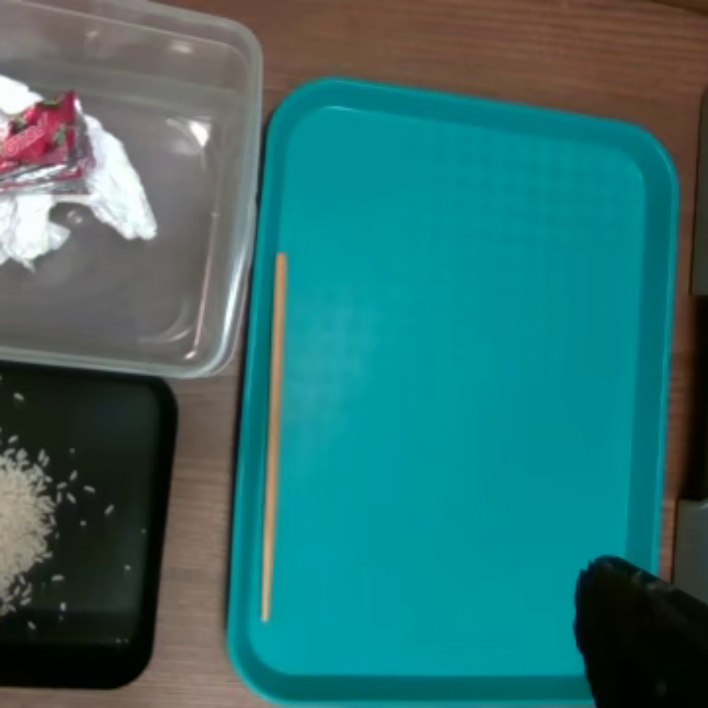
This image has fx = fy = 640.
<question>can u tell if the teal tray at 467,215 is left or right of gripper
1. right
2. left</question>
<answer>1.</answer>
<question>Align with the red shiny foil-like wrapper at 30,154: left or right?
1. left
2. right</question>
<answer>1.</answer>
<question>How much reach is still needed along the approach axis to get level with the teal tray at 467,215?
1. 68.4 cm
2. 38.0 cm
3. 21.1 cm
4. 123.1 cm</question>
<answer>2.</answer>
<question>How far past the fingertips, in the pointing direction, is the red shiny foil-like wrapper at 30,154?
1. 30.5 cm
2. 8.1 cm
3. 4.2 cm
4. 15.7 cm</question>
<answer>1.</answer>
